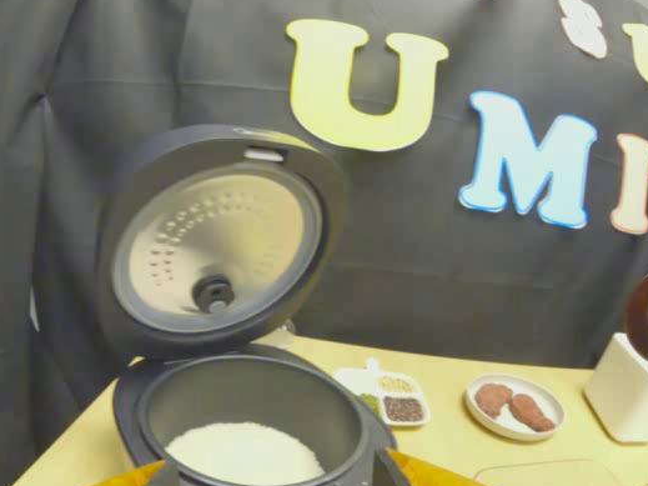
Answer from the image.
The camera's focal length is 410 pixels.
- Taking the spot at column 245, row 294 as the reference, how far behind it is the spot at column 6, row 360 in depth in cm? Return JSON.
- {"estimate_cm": 22.8}
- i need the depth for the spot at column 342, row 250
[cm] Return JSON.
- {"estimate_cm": 80.6}
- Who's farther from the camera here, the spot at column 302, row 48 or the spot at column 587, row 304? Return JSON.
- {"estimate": "spot at column 587, row 304"}
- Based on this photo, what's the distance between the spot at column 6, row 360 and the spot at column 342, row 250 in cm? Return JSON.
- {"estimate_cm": 78.3}
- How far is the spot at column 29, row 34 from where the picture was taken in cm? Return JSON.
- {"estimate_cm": 56.0}
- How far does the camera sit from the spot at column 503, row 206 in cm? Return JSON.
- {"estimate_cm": 81.8}
